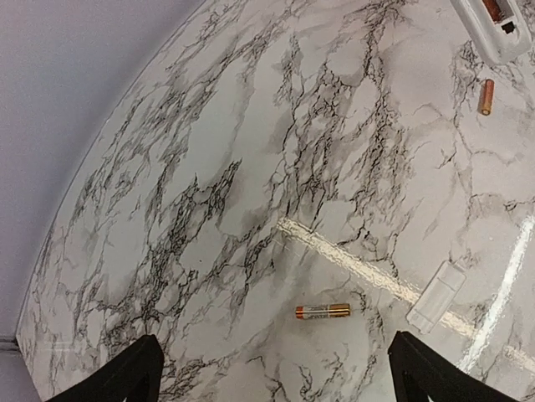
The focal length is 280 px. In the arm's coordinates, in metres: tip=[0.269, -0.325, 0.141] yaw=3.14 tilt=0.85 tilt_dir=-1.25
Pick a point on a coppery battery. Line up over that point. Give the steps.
Coppery battery: at (322, 310)
Spot straight below the gripper: (333, 329)
Offset right in the image ≈ -0.008 m
Offset up in the image ≈ 0.016 m
Image right, in the arm's axes = (cos(yaw), sin(yaw)) = (cos(3.14), sin(3.14)) = (-1.000, 0.002)
Image up, in the arm's axes = (-sin(yaw), cos(yaw)) = (-0.002, -1.000)
Move = offset right × image right + offset up × image up = -0.008 × (-1.000, 0.002) + 0.016 × (-0.002, -1.000) = (0.008, -0.016) m
Target = tip + move = (0.269, -0.325) + (0.008, -0.016) = (0.277, -0.341) m
Distance to move = √(0.008² + (-0.016)²) = 0.018 m
Lined up before moving (within 0.02 m)? 0.018 < 0.02, so yes
